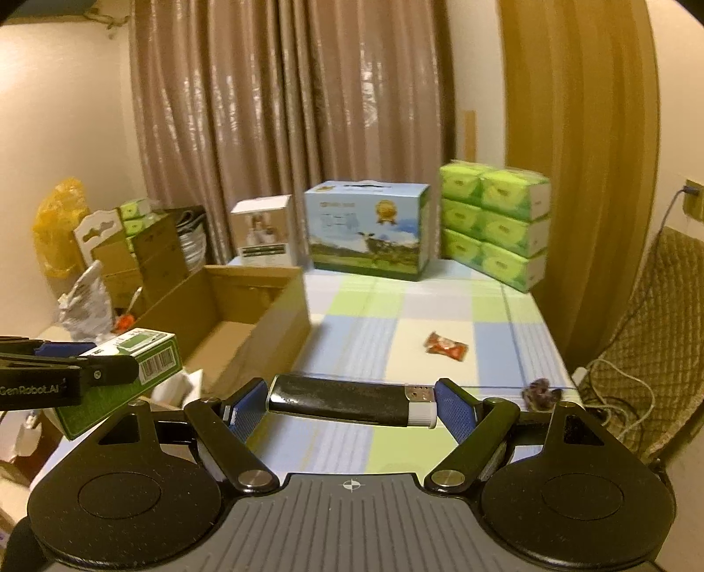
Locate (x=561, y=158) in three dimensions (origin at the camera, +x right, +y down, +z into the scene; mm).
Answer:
(526, -363, 637)

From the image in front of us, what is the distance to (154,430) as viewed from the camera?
0.225ft

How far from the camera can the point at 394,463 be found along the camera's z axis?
365 mm

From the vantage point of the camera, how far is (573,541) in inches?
1.31

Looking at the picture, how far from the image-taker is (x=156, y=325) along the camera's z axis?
0.479 meters

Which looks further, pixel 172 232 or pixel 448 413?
pixel 172 232

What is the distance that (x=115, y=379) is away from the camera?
15.1cm

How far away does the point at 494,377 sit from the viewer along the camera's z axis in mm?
472

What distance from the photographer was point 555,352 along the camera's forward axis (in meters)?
0.497

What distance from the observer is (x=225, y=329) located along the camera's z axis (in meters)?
0.634

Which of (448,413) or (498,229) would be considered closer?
(448,413)

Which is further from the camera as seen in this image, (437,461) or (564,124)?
(564,124)

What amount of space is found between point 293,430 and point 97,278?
1126 mm

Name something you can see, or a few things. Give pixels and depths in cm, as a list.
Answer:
- candy wrapper (445, 346): 52.6 cm
- milk carton (367, 229): 73.0 cm
- black lighter (347, 403): 13.2 cm
- tissue packs (495, 229): 67.3 cm

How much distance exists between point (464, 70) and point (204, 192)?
145.3cm

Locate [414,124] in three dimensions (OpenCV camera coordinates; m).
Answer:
(0.313, -0.871, 1.402)

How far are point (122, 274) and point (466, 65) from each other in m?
1.580

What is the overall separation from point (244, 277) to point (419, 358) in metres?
0.344
